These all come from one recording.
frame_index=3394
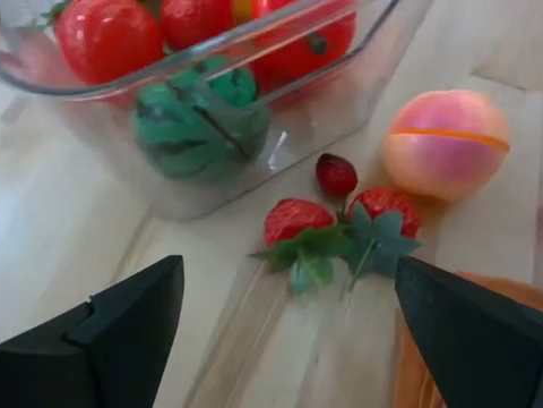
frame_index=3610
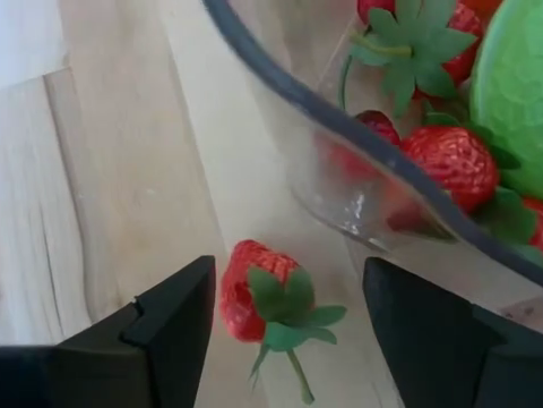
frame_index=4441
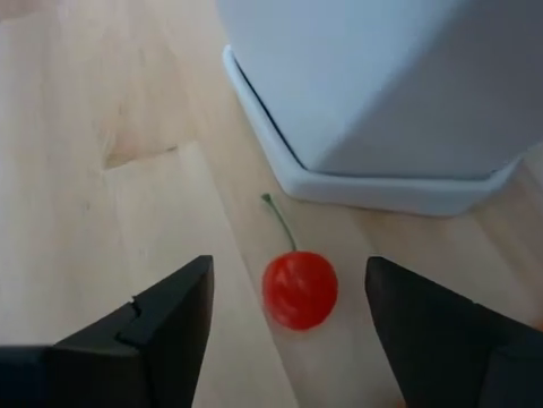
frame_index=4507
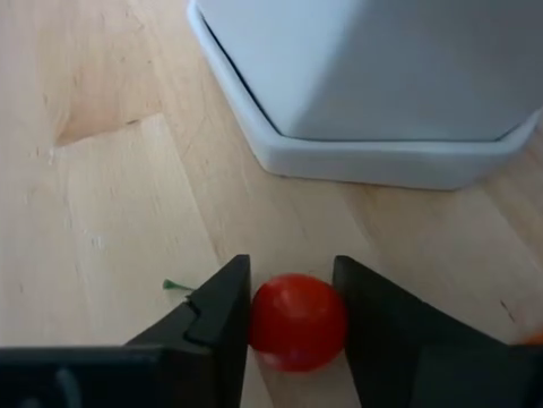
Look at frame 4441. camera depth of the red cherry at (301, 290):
4.7 inches
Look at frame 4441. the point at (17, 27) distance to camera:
8.0 inches
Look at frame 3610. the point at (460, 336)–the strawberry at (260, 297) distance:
2.1 inches
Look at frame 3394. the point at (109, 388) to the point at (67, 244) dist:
5.7 inches
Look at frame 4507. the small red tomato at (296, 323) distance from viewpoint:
3.5 inches
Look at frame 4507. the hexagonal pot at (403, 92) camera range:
3.5 inches
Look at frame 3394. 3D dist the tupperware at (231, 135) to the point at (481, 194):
5.3 inches
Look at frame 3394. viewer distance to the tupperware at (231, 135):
6.4 inches
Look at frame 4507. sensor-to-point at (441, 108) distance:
3.7 inches
